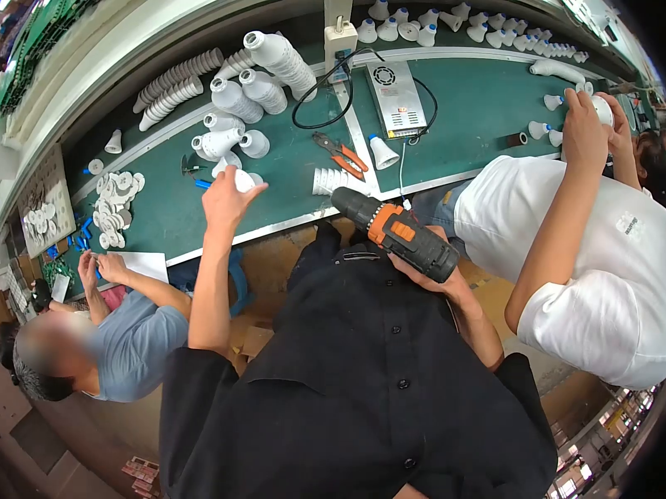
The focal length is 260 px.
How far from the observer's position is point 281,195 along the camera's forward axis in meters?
0.655

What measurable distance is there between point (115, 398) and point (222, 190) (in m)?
0.640

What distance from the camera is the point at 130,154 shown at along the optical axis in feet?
2.049

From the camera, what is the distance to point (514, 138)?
2.162 ft

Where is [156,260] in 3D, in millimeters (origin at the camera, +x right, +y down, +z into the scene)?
(-582, 36, 701)

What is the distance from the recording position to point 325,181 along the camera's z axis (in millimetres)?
599

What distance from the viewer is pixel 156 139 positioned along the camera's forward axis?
620 mm

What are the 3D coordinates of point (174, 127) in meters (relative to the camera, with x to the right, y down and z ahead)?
(-0.479, -0.381, 0.613)

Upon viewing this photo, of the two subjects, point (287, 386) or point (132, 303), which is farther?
point (132, 303)

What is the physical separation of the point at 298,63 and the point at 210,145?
10.52 inches

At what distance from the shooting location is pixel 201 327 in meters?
0.382

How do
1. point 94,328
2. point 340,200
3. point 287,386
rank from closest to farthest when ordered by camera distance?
point 287,386
point 340,200
point 94,328

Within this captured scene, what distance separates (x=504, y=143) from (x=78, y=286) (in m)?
1.884

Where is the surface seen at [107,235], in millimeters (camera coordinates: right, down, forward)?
(-827, -51, 672)

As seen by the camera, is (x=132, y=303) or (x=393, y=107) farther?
(x=132, y=303)

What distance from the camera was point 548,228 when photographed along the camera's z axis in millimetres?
274

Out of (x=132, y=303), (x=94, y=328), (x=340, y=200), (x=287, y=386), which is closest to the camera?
(x=287, y=386)

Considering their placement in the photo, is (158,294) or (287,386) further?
(158,294)

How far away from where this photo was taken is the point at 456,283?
345mm

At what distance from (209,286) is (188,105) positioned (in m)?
0.582

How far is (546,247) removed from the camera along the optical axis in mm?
272

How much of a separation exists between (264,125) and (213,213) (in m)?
0.341

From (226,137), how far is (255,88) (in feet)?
0.426
